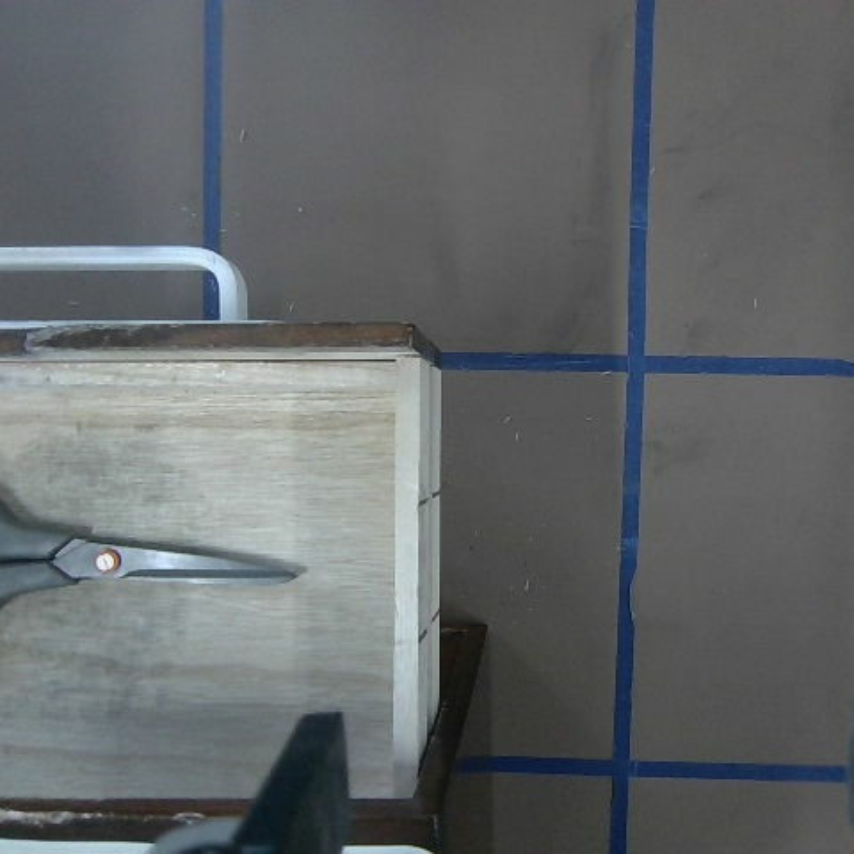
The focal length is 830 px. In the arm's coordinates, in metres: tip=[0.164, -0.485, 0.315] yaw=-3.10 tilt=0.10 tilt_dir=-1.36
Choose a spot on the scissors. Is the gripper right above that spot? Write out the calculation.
Scissors: pixel (11, 555)
Spot straight below the gripper: (566, 526)
Error right in the picture ≈ -0.240 m
Error up in the picture ≈ 0.007 m (as if seen from straight overhead; perspective puts the point's pixel below the landing spot)
Picture right, in the arm's axes = (cos(yaw), sin(yaw)) = (cos(-3.10), sin(-3.10)) = (-0.999, -0.042)
Picture up, in the arm's axes = (-sin(yaw), cos(yaw)) = (0.042, -0.999)
Move = error right × picture right + error up × picture up = -0.240 × (-0.999, -0.042) + 0.007 × (0.042, -0.999) = (0.240, 0.003) m
Target = tip + move = (0.164, -0.485) + (0.240, 0.003) = (0.404, -0.482) m
Length of the move = √(0.240² + 0.003²) = 0.240 m
Lined up (within 0.02 m)? 0.240 ≥ 0.02, so no
